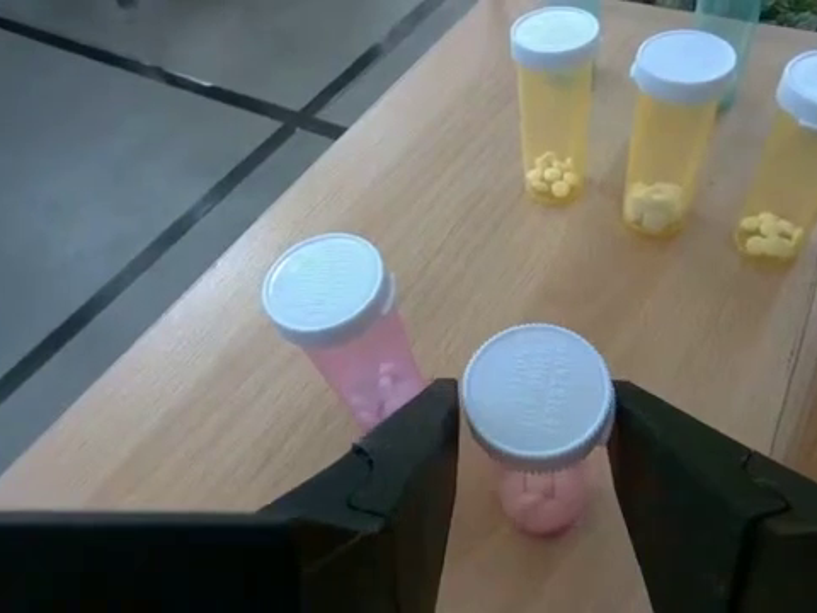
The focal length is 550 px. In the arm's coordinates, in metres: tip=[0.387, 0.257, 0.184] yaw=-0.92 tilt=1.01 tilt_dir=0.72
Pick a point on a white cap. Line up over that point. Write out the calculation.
White cap: at (535, 380)
Spot straight below the gripper: (543, 406)
Error right in the picture ≈ -0.001 m
Error up in the picture ≈ -0.003 m
Picture right, in the arm's axes = (cos(yaw), sin(yaw)) = (cos(-0.92), sin(-0.92)) = (0.606, -0.796)
Picture up, in the arm's axes = (-sin(yaw), cos(yaw)) = (0.796, 0.606)
Move = error right × picture right + error up × picture up = -0.001 × (0.606, -0.796) + (-0.003) × (0.796, 0.606) = (-0.003, -0.001) m
Target = tip + move = (0.387, 0.257) + (-0.003, -0.001) = (0.384, 0.256) m
Length of the move = √((-0.003)² + (-0.001)²) = 0.003 m
Lined up before the move (within 0.02 m)? 0.003 < 0.02, so yes
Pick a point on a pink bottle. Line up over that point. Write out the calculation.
Pink bottle: at (327, 292)
Spot straight below the gripper: (543, 406)
Error right in the picture ≈ -0.043 m
Error up in the picture ≈ 0.021 m
Picture right, in the arm's axes = (cos(yaw), sin(yaw)) = (cos(-0.92), sin(-0.92)) = (0.606, -0.796)
Picture up, in the arm's axes = (-sin(yaw), cos(yaw)) = (0.796, 0.606)
Move = error right × picture right + error up × picture up = -0.043 × (0.606, -0.796) + 0.021 × (0.796, 0.606) = (-0.009, 0.047) m
Target = tip + move = (0.387, 0.257) + (-0.009, 0.047) = (0.378, 0.304) m
Length of the move = √((-0.009)² + 0.047²) = 0.048 m
Lined up before the move (within 0.02 m)? 0.048 ≥ 0.02, so no
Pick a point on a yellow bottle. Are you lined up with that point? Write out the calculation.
Yellow bottle: at (554, 33)
Spot straight below the gripper: (543, 406)
Error right in the picture ≈ 0.010 m
Error up in the picture ≈ 0.113 m
Picture right, in the arm's axes = (cos(yaw), sin(yaw)) = (cos(-0.92), sin(-0.92)) = (0.606, -0.796)
Picture up, in the arm's axes = (-sin(yaw), cos(yaw)) = (0.796, 0.606)
Move = error right × picture right + error up × picture up = 0.010 × (0.606, -0.796) + 0.113 × (0.796, 0.606) = (0.096, 0.061) m
Target = tip + move = (0.387, 0.257) + (0.096, 0.061) = (0.483, 0.318) m
Length of the move = √(0.096² + 0.061²) = 0.114 m
Lined up (within 0.02 m)? 0.114 ≥ 0.02, so no
